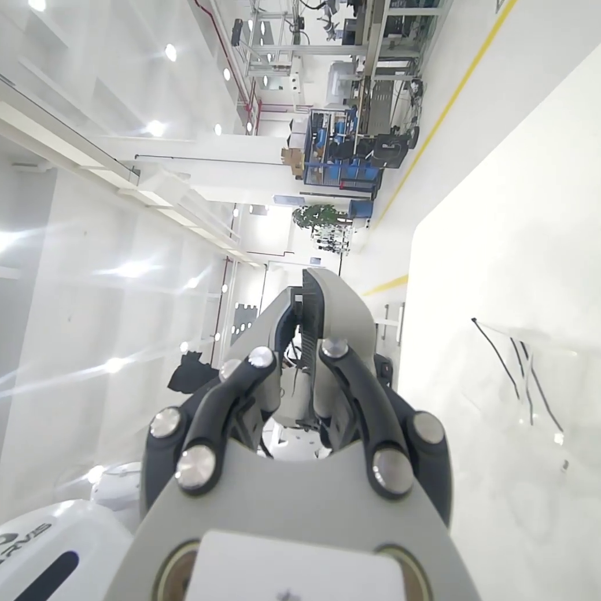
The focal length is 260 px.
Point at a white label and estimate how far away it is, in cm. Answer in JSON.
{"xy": [239, 571], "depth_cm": 4.6}
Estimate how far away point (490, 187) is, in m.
0.388
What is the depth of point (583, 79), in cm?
25.1
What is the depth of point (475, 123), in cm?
182.8
